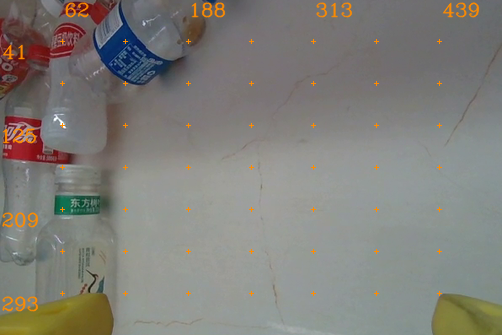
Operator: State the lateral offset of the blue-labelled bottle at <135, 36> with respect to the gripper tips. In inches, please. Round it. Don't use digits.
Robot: four inches to the left
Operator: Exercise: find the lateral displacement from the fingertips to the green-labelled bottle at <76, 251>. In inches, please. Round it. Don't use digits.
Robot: seven inches to the left
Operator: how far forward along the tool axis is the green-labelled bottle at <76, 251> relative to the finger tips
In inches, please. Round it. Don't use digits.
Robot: seven inches
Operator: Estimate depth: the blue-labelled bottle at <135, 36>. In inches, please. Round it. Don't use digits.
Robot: ten inches
